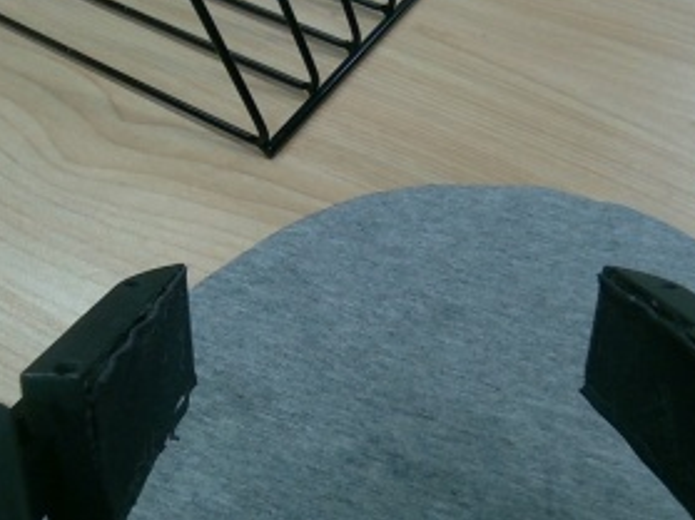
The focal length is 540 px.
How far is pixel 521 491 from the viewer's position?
13.1 cm

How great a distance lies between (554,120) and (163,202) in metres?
0.146

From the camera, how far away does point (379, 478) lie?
0.130m

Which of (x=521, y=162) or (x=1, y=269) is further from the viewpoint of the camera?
(x=521, y=162)

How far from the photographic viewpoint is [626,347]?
0.085 m

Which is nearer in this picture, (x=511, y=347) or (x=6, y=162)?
(x=511, y=347)

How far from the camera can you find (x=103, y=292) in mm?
157

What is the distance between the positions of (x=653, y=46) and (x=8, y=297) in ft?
0.873

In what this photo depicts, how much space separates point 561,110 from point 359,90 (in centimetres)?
7.8

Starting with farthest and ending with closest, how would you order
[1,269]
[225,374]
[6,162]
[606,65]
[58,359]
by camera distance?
[606,65]
[6,162]
[1,269]
[225,374]
[58,359]

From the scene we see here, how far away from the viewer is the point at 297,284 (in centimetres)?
15.5

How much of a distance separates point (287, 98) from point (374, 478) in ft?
0.458

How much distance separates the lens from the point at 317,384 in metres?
0.140

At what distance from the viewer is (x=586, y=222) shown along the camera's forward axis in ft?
0.570

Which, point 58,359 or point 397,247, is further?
point 397,247

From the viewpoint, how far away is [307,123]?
199 mm

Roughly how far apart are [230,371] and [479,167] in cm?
11.2

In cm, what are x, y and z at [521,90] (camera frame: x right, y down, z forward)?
(6.9, -6.7, 21.5)

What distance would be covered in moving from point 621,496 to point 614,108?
5.81 inches

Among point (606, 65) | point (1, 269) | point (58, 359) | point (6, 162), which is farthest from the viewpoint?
point (606, 65)

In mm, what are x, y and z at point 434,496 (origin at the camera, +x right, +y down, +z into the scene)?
(21, 57, 129)

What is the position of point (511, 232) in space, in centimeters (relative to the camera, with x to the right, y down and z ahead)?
(5.2, -0.9, 17.1)

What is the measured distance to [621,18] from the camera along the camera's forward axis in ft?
0.802
